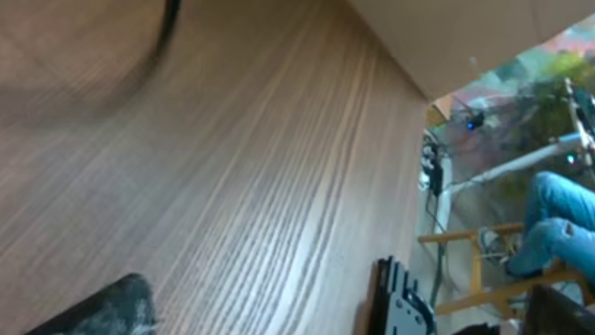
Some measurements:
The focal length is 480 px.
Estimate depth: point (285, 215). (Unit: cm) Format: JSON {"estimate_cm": 48.2}
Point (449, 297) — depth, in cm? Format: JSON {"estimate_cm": 199.2}
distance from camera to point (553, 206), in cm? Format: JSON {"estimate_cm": 158.7}
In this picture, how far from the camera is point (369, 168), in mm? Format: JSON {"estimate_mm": 618}
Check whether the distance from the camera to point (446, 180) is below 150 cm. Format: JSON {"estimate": false}
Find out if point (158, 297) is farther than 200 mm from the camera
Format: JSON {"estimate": true}
